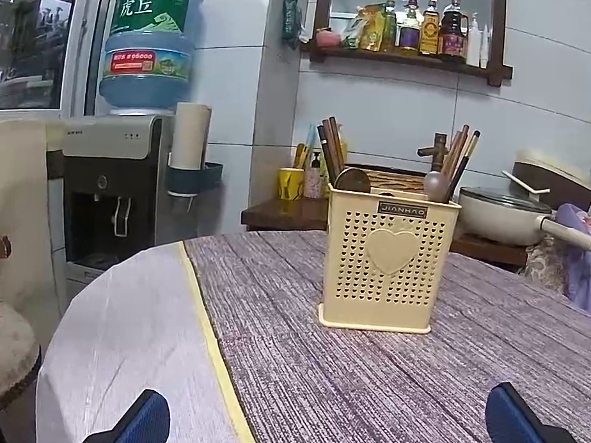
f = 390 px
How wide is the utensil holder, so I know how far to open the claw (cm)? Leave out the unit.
13.1
